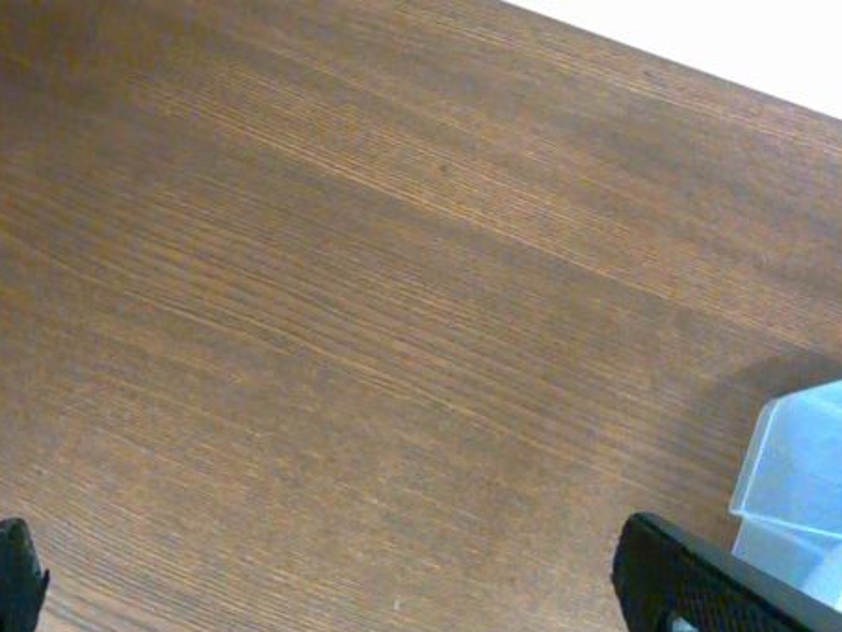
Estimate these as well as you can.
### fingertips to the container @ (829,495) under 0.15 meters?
no

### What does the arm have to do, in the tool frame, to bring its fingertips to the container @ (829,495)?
right by 0.253 meters, down by 0.136 meters, forward by 0.169 meters

